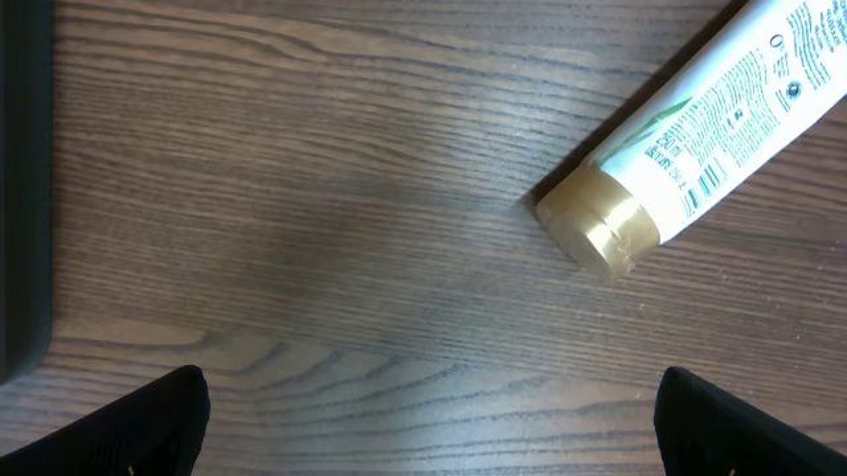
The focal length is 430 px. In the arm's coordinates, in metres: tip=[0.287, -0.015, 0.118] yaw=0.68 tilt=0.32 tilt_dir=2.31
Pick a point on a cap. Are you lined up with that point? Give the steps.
Cap: pixel (596, 218)
Going straight down, the gripper lands at: (428, 270)
Offset right in the picture ~ 0.066 m
Offset up in the picture ~ 0.031 m
Picture right, in the arm's axes = (cos(yaw), sin(yaw)) = (cos(0.68), sin(0.68)) = (0.778, 0.629)
Picture up, in the arm's axes = (-sin(yaw), cos(yaw)) = (-0.629, 0.778)
Move = offset right * picture right + offset up * picture up = 0.066 * (0.778, 0.629) + 0.031 * (-0.629, 0.778) = (0.032, 0.066) m
Goal = tip + move = (0.287, -0.015) + (0.032, 0.066) = (0.319, 0.051) m
Distance to move = sqrt(0.032**2 + 0.066**2) = 0.073 m
Lined up (within 0.02 m)? 0.073 >= 0.02, so no
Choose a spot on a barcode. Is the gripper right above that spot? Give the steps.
Barcode: pixel (698, 197)
Going straight down, the gripper lands at: (428, 270)
Offset right in the picture ~ 0.109 m
Offset up in the picture ~ 0.041 m
Picture right, in the arm's axes = (cos(yaw), sin(yaw)) = (cos(0.68), sin(0.68)) = (0.778, 0.629)
Picture up, in the arm's axes = (-sin(yaw), cos(yaw)) = (-0.629, 0.778)
Move = offset right * picture right + offset up * picture up = 0.109 * (0.778, 0.629) + 0.041 * (-0.629, 0.778) = (0.059, 0.100) m
Goal = tip + move = (0.287, -0.015) + (0.059, 0.100) = (0.346, 0.085) m
Distance to move = sqrt(0.059**2 + 0.100**2) = 0.116 m
Lined up (within 0.02 m)? 0.116 >= 0.02, so no
